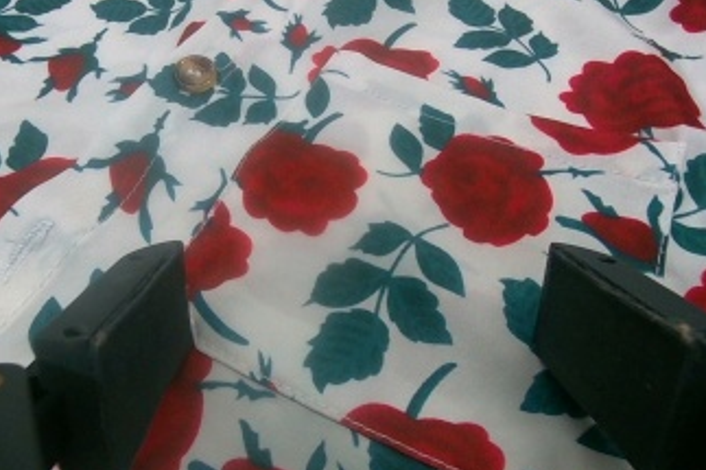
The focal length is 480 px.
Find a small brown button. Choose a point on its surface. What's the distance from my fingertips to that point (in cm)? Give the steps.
Where the fingertips would meet: pixel (355, 266), depth ~ 11.2 cm
Small brown button: pixel (195, 75), depth ~ 14.4 cm
Forward = object depth - fingertip depth = 14.4 - 11.2 = 3.2 cm
Right of the fingertips ~ -4.6 cm
Down from the fingertips ~ -5.6 cm
Straight-line distance = sqrt(forward**2 + right**2 + down**2) = sqrt(3.2**2 + (-4.6)**2 + (-5.6)**2) = 7.9 cm
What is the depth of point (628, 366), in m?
0.07
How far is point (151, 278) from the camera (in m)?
0.08
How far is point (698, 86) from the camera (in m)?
0.14
